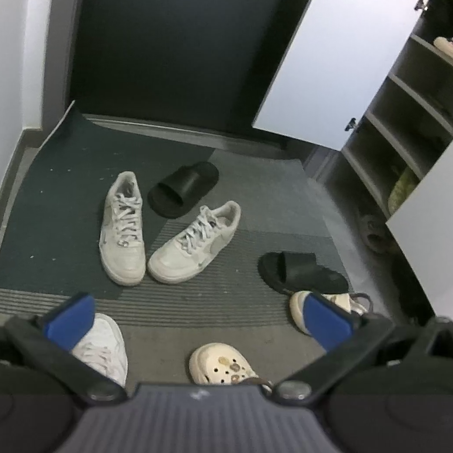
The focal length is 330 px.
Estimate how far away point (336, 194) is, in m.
1.22
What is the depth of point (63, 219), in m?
0.75
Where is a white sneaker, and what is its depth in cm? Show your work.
Pixel: (186, 254)
Endpoints: (184, 229), (213, 259)
Size in the image = √((213 − 184)² + (259 − 229)²) = 42 px
Real size ≈ 10.0 cm
Distance from the camera = focal length × real size / size in the image = 330 × 10.0 / 42 = 78.6 cm
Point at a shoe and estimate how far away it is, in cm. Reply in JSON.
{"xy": [101, 349], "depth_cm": 50.6}
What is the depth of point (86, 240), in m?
0.73
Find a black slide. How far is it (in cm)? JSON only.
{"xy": [178, 192], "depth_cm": 86.5}
